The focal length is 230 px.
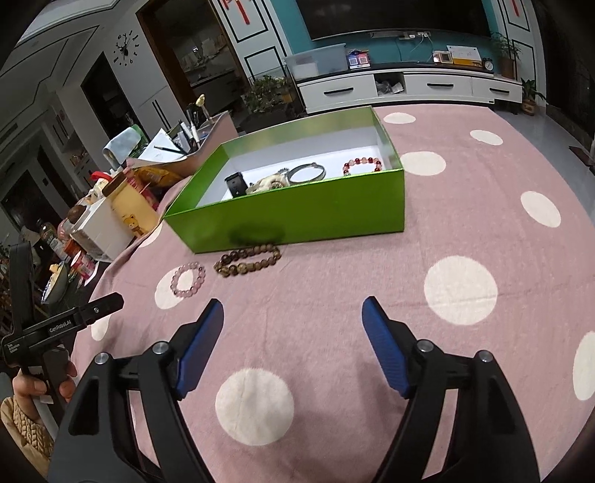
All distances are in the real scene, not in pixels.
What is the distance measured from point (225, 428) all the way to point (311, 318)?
0.127 m

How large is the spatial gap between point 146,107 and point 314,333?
3287 millimetres

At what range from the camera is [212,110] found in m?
2.798

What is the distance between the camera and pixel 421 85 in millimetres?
1259

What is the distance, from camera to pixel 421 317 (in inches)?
6.14

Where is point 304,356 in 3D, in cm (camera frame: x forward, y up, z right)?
(16.9, -9.3, 0.8)

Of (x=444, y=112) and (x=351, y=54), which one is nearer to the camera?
(x=444, y=112)

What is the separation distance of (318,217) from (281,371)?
0.476ft

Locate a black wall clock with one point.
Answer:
[124, 46]

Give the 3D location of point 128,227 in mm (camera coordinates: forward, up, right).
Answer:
(427, 30, -381)

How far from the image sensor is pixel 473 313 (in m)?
0.138

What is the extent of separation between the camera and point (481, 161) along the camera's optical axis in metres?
0.247

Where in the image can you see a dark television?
(394,16)

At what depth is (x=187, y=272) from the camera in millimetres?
285

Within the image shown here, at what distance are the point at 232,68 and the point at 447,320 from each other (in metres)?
4.403

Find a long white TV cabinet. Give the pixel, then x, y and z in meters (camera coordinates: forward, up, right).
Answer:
[409, 88], at (1.319, 1.181, 0.891)

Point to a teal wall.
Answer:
(300, 29)

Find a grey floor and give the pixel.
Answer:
(550, 123)

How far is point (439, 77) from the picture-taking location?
1145 mm

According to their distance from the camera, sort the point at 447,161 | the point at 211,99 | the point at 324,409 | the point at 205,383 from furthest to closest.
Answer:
the point at 211,99
the point at 447,161
the point at 205,383
the point at 324,409

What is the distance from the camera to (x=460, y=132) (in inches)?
12.33

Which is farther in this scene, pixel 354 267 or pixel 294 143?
pixel 294 143
